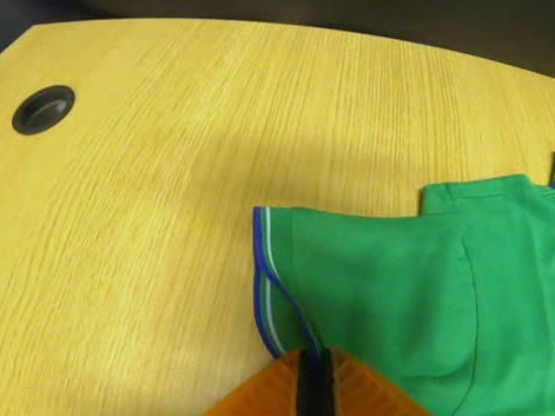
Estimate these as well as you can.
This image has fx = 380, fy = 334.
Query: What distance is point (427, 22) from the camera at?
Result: 10.0 inches
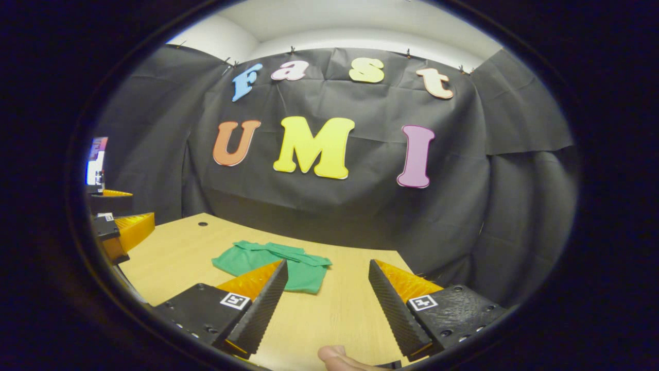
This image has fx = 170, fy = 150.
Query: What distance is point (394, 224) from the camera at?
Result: 27.1 inches
